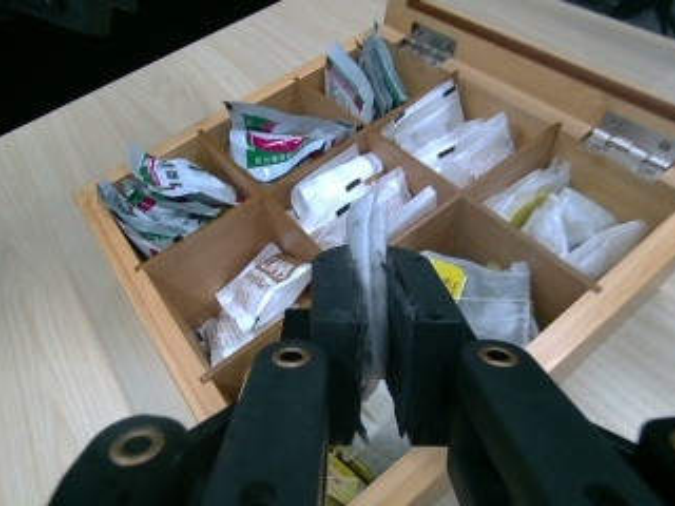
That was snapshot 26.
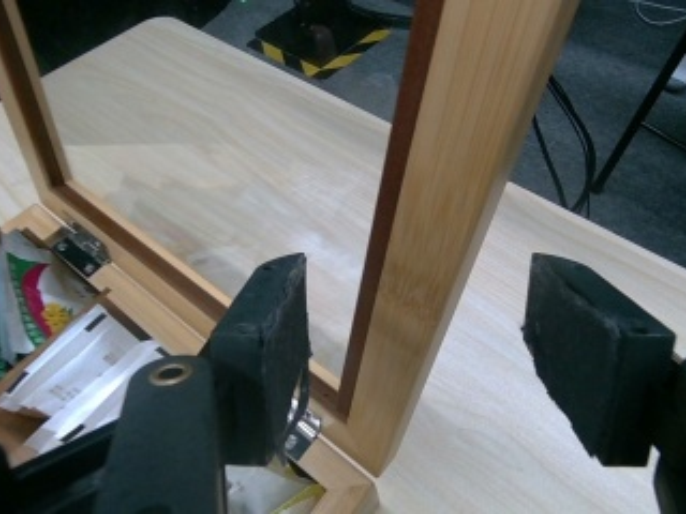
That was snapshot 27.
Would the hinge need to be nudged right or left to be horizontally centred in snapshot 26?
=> Left
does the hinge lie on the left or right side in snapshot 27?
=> Left
